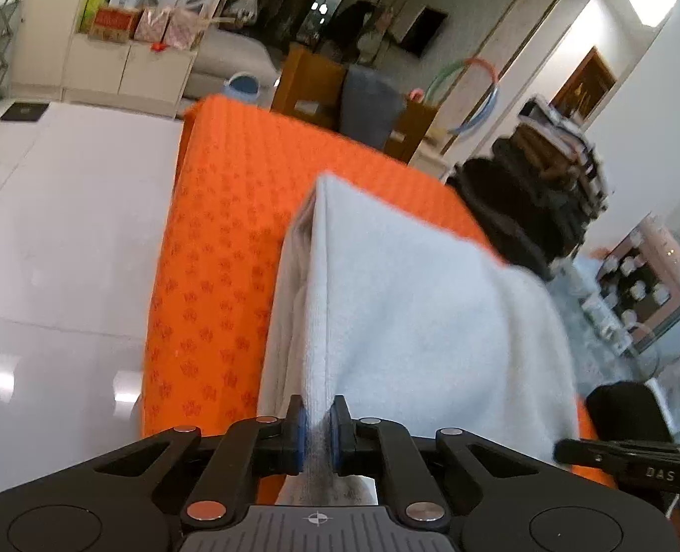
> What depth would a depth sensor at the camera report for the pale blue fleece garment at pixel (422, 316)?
0.223 meters
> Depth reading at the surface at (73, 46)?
1.426 meters
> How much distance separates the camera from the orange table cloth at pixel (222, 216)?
0.349 meters
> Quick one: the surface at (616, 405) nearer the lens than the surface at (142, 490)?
No
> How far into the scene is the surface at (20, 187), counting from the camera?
1.092 meters
